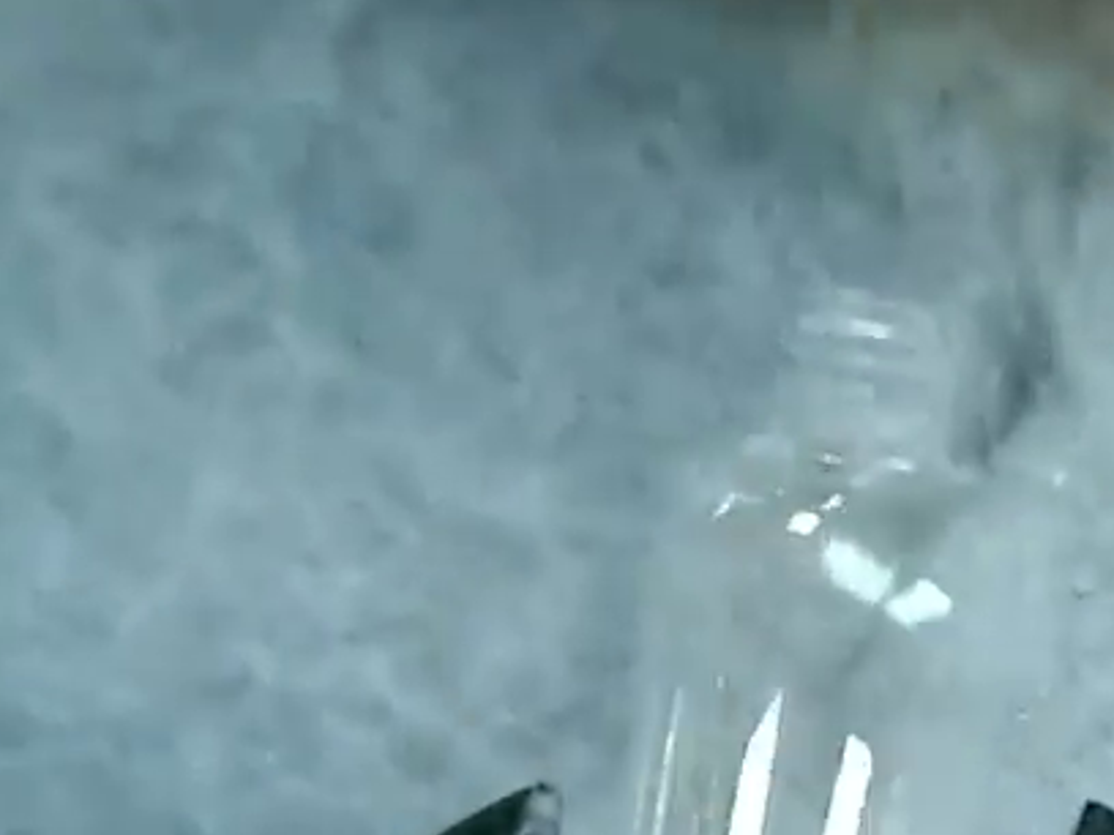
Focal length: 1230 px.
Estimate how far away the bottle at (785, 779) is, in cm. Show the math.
Physical span ≈ 3.9 cm
Endpoints: (643, 762), (922, 797)
Span in the image = sqrt((922 - 643)^2 + (797 - 762)^2) = 281 px
Distance = focal length * physical span / span in the image = 1230 * 3.9 / 281 = 17.1 cm
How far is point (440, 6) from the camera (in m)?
0.136
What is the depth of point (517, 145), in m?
0.142
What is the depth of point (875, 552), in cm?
15.7
